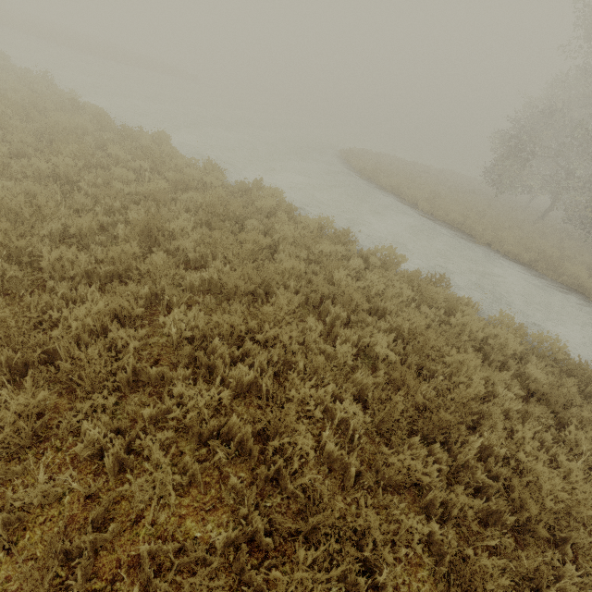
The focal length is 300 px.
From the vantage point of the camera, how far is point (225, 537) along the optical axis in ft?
7.59

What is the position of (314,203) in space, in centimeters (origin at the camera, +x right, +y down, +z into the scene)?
(71, -365, 1162)

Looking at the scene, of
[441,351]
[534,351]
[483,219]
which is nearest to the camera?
[441,351]

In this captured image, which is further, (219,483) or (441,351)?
(441,351)

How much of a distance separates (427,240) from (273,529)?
11.6 metres

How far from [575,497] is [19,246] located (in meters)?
7.16

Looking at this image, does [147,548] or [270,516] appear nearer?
[147,548]

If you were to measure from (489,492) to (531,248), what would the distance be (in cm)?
1399

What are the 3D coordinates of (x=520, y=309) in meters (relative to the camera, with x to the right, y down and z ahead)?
(6.62, 0.40, 8.74)

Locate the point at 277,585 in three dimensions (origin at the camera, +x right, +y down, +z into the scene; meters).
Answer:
(-0.15, 2.31, 2.36)

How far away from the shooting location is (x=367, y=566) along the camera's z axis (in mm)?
2512

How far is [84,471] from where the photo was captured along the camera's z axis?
8.51 ft

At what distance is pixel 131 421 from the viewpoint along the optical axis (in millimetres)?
3035

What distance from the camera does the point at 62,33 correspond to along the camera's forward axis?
3309 cm

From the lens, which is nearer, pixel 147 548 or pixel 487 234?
pixel 147 548

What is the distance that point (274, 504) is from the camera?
2807 mm

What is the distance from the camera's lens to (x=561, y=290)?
11.3m

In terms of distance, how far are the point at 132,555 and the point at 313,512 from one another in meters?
1.45

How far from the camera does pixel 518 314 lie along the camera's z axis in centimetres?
837

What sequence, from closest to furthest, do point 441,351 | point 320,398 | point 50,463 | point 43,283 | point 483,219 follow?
1. point 50,463
2. point 320,398
3. point 43,283
4. point 441,351
5. point 483,219

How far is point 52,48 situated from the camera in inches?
1013

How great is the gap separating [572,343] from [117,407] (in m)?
10.3
